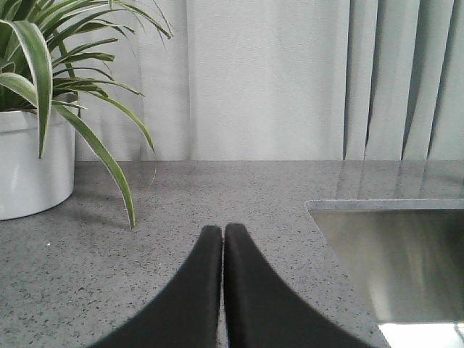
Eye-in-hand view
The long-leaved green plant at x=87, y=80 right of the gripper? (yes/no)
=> No.
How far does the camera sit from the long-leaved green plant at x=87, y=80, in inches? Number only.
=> 18.7
